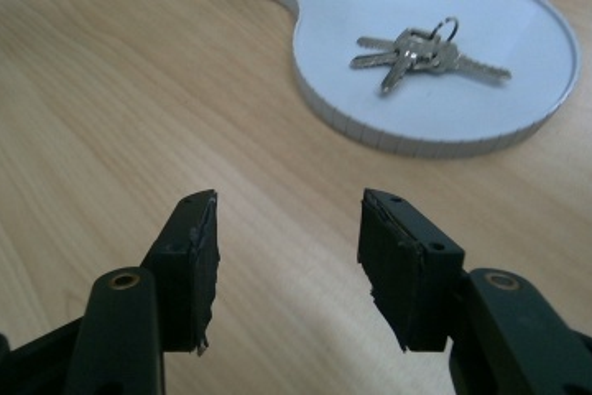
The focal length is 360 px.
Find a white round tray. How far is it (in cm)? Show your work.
Location: (438, 135)
Opposite edges: (298, 79), (576, 79)
Size in pixels = 576 − 298 = 278 px
True size ≈ 15.7 cm
Depth = focal length × true size / size in pixels = 360 × 15.7 / 278 = 20.3 cm
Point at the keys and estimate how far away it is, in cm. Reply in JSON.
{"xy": [423, 56], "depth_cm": 21.0}
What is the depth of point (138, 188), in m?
0.210
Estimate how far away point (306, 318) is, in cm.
16.4
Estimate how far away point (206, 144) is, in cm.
22.1
